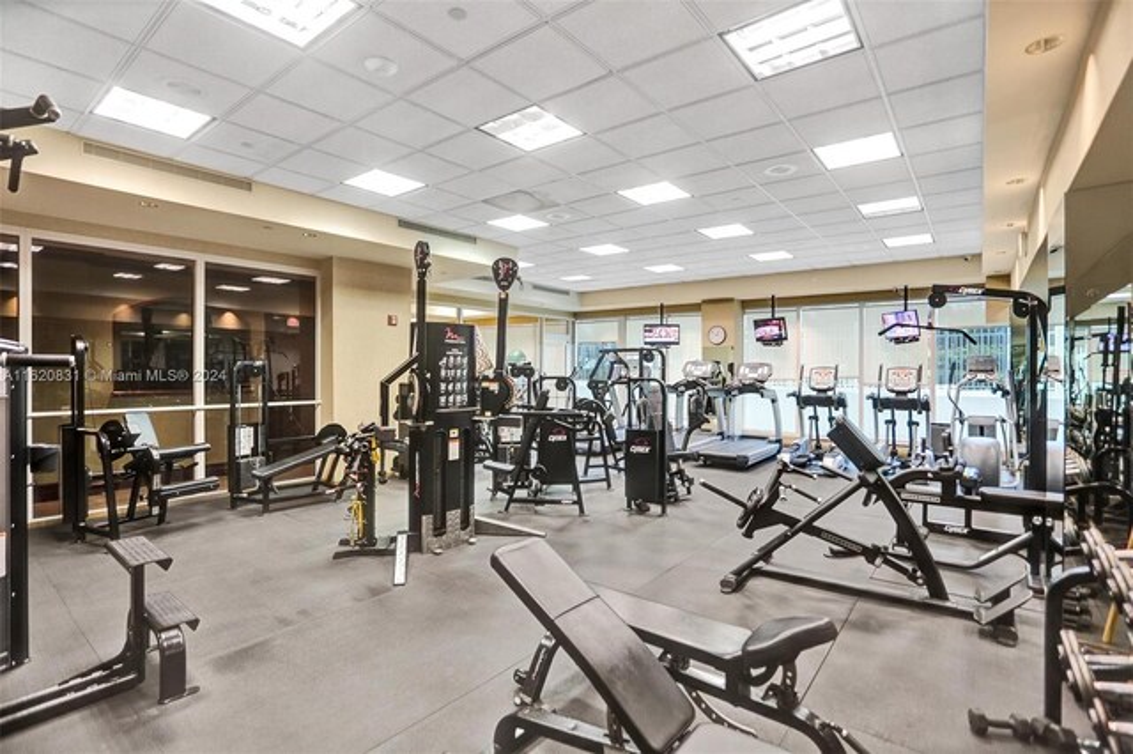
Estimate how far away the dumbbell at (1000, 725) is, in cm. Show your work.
Opposite edges: (967, 722), (1032, 732)
Real size ~ 26.6 cm
Size in pixels = sqrt((1032 - 967)**2 + (732 - 722)**2) = 66 px
Focal length ~ 560 px
Distance = focal length * real size / size in pixels = 560 * 26.6 / 66 = 225.7 cm
